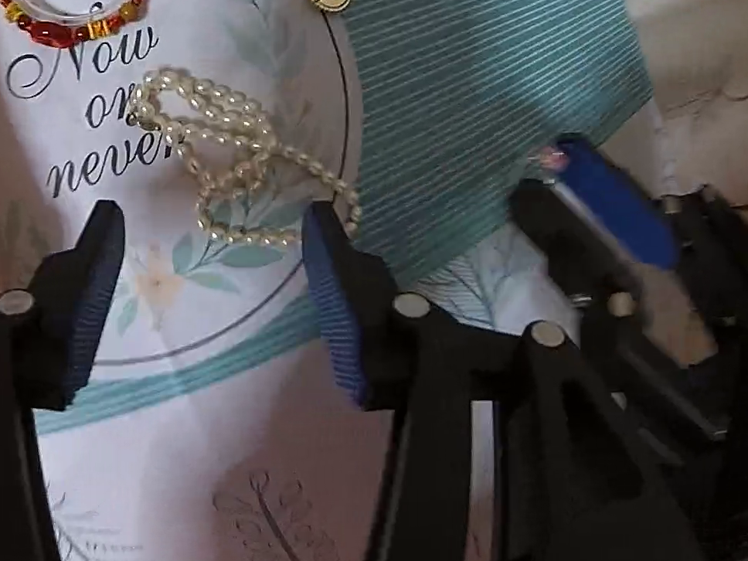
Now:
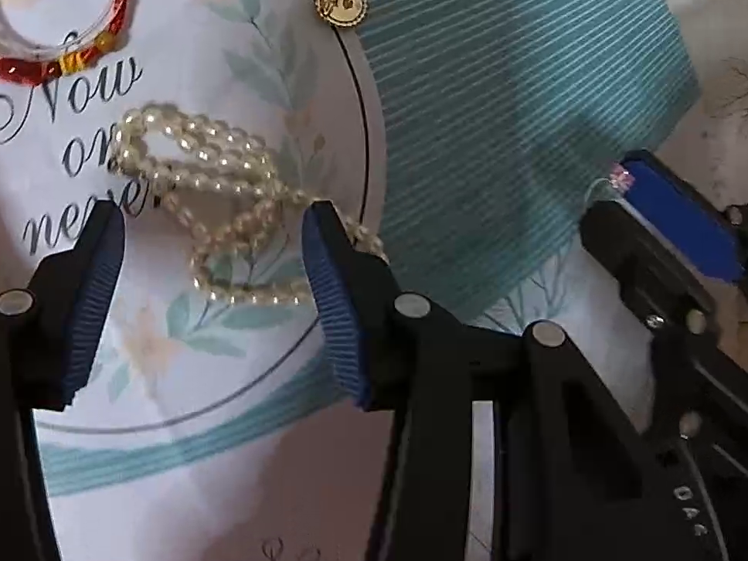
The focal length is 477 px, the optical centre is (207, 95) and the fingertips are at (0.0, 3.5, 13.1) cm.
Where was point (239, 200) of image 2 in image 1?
[238, 153]
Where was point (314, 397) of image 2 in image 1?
[298, 332]
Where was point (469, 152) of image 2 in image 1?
[435, 125]
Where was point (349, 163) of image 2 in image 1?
[331, 126]
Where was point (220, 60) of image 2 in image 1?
[225, 34]
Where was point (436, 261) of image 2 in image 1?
[402, 217]
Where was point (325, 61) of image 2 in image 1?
[314, 39]
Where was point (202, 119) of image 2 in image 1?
[209, 83]
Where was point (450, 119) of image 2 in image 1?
[420, 95]
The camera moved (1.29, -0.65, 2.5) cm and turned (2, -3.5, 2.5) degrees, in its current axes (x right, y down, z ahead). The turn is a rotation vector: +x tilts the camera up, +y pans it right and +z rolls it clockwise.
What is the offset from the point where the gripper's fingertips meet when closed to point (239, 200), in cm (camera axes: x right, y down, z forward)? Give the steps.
Match in image 1: (238, 153)
Lens distortion: small
With the camera's turn undone = (238, 153) rotated by (-2, 3.5, -2.5) degrees = (271, 168)
Parallax in x = 271 − 239 = 32 px
Pixels from centre = 271 − 207 = 64 px
Depth = (focal length × move right − pixels from centre × move ahead) / parallax = (477 × 1.29 − 64 × 2.5) / 32 = (615.33 − 160) / 32 = 455.33 / 32 = 14.2 cm
Right of the camera = (x − centre x) × depth / focal length = (239 − 207) × 14.2 / 477 = 1.0 cm
Down from the camera = (y − centre y) × depth / focal length = (200 − 95) × 14.2 / 477 = 3.1 cm
Offset = (right, down, depth) − fingertips = (1.0, 3.1, 14.2) − (0.0, 3.5, 13.1) = (1.0, -0.4, 1.1) cm
Would the fingertips close on that exact spot? maybe
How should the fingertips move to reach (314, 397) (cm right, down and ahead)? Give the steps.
Match in image 1: (298, 332)
Lens distortion: too large to triangulate
Depth ≈ 13.3 cm
Right of the camera ≈ 3.6 cm
Down from the camera ≈ 10.1 cm
Offset = (right, down, depth) − fingertips = (3.6, 10.1, 13.3) − (0.0, 3.5, 13.1) = (3.6, 6.6, 0.2) cm
Would the fingertips close on that exact spot? no
